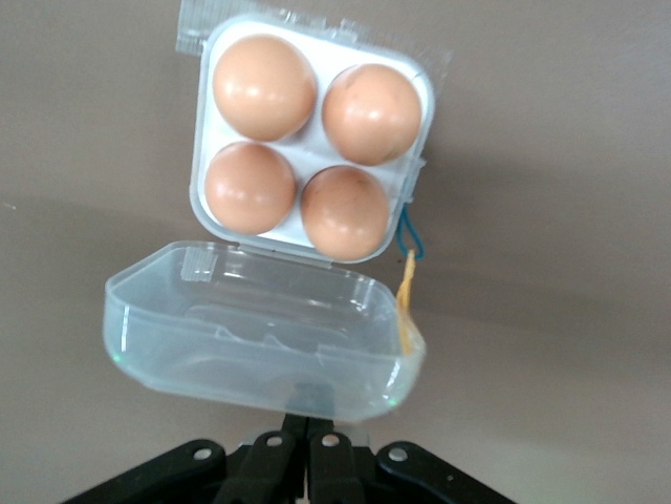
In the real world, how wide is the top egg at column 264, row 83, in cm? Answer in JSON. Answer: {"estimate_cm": 4.2}
